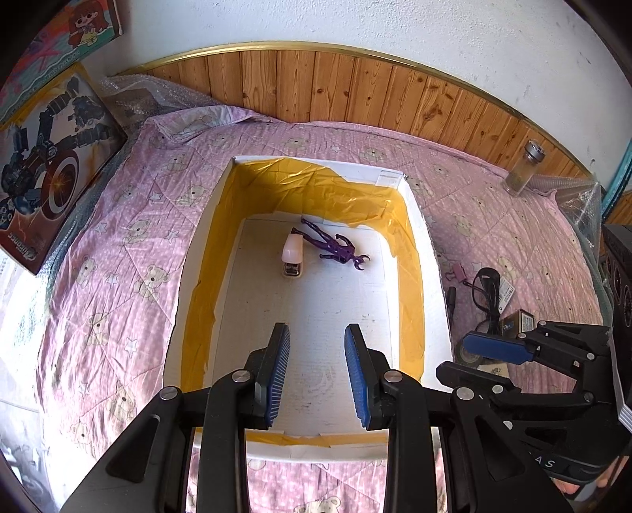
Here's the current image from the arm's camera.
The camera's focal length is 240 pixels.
Along the camera's viewing axis, the surface at x=362, y=451 is 132 millimeters out.
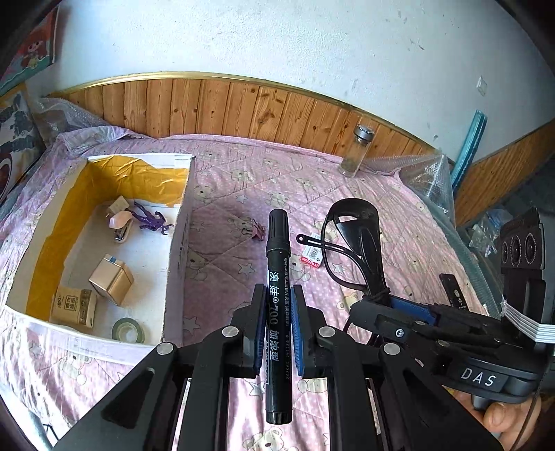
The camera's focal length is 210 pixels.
Along the camera's viewing axis, the surface at x=181, y=222 is 241 millimeters out.
